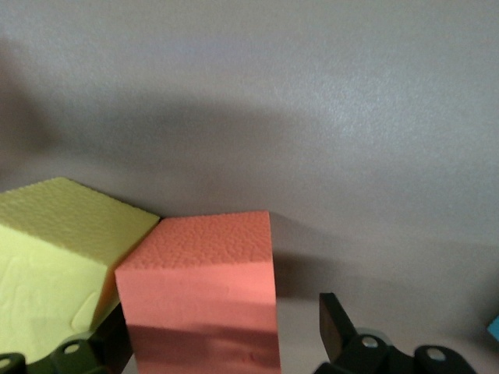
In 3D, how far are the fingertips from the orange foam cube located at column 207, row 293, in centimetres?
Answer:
5.8 cm in a straight line.
